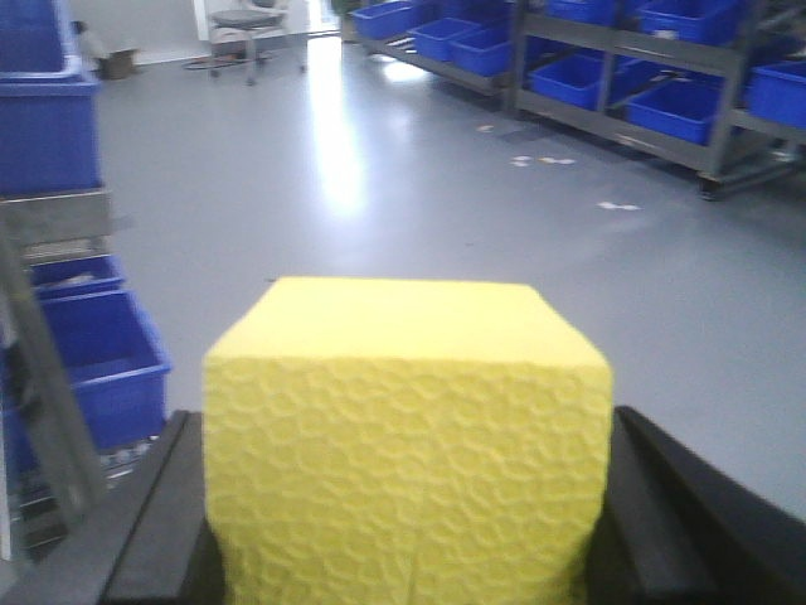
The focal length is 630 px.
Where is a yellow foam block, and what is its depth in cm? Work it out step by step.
Position in the image: (403, 380)
Opposite edges: (204, 441), (608, 441)
Apparent size = 608 - 204 = 404 px
Physical size ≈ 5.2 cm
Distance from the camera = focal length * physical size / apparent size = 630 * 5.2 / 404 = 8.1 cm
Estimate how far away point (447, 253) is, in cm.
226.8
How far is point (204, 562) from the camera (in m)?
0.076
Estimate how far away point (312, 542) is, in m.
0.084
